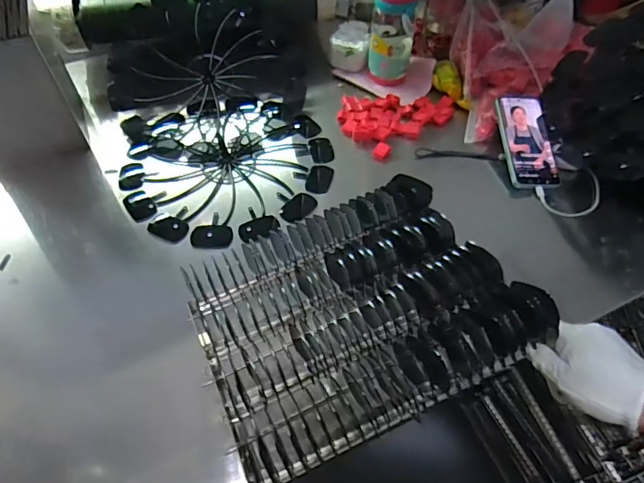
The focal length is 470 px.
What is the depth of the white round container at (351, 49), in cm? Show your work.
Opposite edges: (350, 20), (350, 72)
True span across the view ≈ 9.8 cm
Span in pixels = 72 − 20 = 52 px
Depth = focal length × true span / span in pixels = 470 × 9.8 / 52 = 88.6 cm
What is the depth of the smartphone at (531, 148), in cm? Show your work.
Opposite edges: (516, 96), (537, 187)
True span across the view ≈ 14.3 cm
Span in pixels = √((537 − 516)² + (187 − 96)²) = 93 px
Depth = focal length × true span / span in pixels = 470 × 14.3 / 93 = 72.3 cm
